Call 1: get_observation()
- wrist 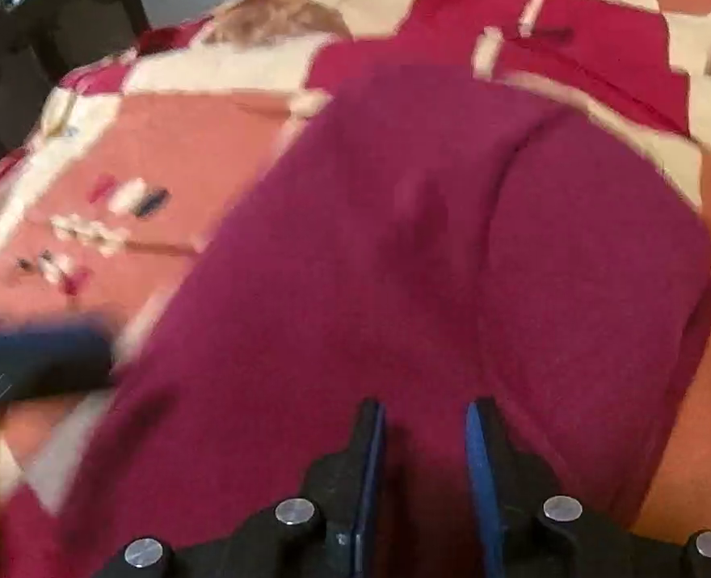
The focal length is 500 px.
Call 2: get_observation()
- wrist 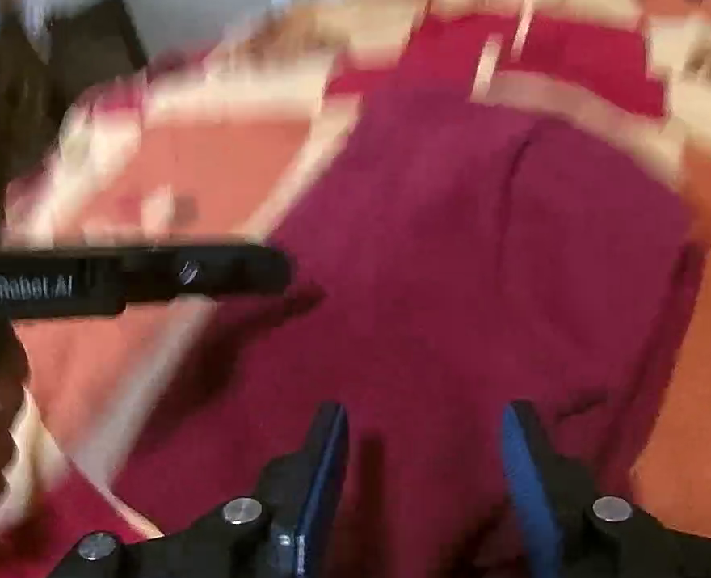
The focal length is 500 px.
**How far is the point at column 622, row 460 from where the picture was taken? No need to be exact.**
0.16 m.

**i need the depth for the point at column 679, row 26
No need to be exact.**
0.35 m.

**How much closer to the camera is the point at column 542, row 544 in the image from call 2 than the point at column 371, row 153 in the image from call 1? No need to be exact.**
0.12 m.

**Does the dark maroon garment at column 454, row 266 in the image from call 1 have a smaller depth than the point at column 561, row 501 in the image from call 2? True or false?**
False.

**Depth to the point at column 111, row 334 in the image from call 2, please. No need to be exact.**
0.29 m.

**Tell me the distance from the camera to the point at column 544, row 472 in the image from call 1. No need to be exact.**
0.08 m.

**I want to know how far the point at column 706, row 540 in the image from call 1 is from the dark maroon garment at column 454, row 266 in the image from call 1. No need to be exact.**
0.11 m.

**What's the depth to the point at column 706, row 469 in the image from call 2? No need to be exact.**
0.14 m.

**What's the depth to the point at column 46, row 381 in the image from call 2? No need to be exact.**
0.29 m.

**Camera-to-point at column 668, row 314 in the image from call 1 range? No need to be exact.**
0.14 m.

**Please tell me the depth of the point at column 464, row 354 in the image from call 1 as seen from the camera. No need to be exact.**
0.14 m.

